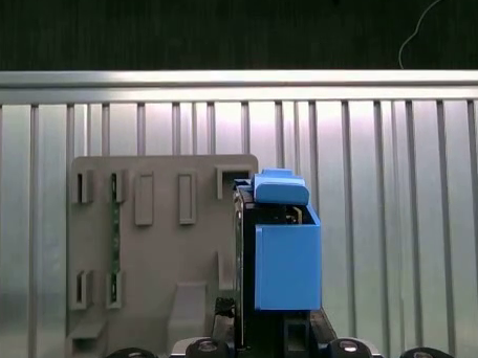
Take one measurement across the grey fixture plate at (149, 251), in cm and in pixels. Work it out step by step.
True size ≈ 21.5 cm
Edge pixels: (161, 156), (161, 352)
Apparent size = 352 - 156 = 196 px
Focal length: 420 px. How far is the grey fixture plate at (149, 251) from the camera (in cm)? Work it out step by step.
Distance = focal length * true size / apparent size = 420 * 21.5 / 196 = 46.1 cm
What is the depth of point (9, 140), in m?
0.457
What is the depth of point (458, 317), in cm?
48.9
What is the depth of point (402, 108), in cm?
49.9
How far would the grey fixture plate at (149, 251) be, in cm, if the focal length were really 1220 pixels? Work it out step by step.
Distance = focal length * true size / apparent size = 1220 * 21.5 / 196 = 133.8 cm
